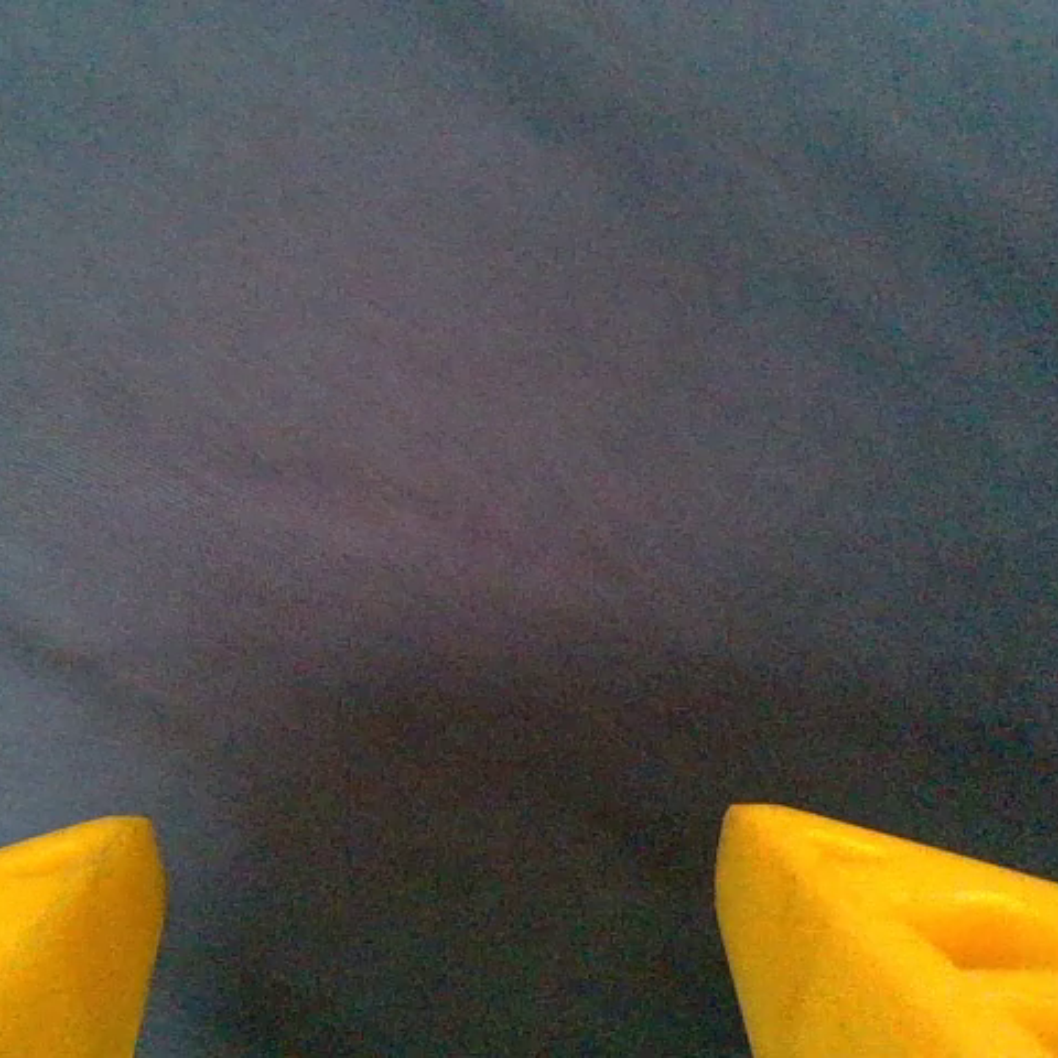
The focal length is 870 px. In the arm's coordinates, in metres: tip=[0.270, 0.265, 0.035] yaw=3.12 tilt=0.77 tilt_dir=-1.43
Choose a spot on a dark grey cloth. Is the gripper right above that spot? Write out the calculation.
Dark grey cloth: pixel (424, 452)
Where the gripper would land: (461, 848)
Gap right in the picture ≈ -0.004 m
Gap up in the picture ≈ 0.055 m
Picture right, in the arm's axes = (cos(yaw), sin(yaw)) = (cos(3.12), sin(3.12)) = (-1.000, 0.022)
Picture up, in the arm's axes = (-sin(yaw), cos(yaw)) = (-0.022, -1.000)
Move = gap right × picture right + gap up × picture up = -0.004 × (-1.000, 0.022) + 0.055 × (-0.022, -1.000) = (0.003, -0.055) m
Goal = tip + move = (0.270, 0.265) + (0.003, -0.055) = (0.273, 0.210) m
Length of the move = √(0.003² + (-0.055)²) = 0.055 m
Lined up (within 0.02 m)? 0.055 ≥ 0.02, so no
